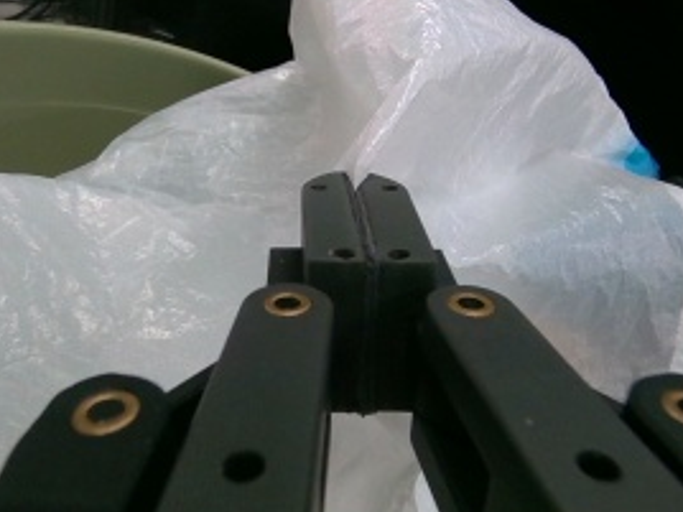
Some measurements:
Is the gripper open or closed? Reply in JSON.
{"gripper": "closed"}
I need to know which is nearer the camera, the bag at (490, 123) or the spot at pixel (192, 85).
The bag at (490, 123).
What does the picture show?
A black robotic gripper is in front of crumpled, translucent white plastic, with part of a green round object at the upper left.
Which has the larger distance to the camera, the spot at pixel (345, 322) or the spot at pixel (393, 110)?
The spot at pixel (393, 110).
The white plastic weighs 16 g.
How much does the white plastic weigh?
16 g
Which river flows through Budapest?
The Danube flows through Budapest.
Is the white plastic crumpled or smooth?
The white plastic is crumpled.
Is the spot at pixel (355, 258) in front of the spot at pixel (365, 34), as seen from the camera? (yes/no)
Yes.
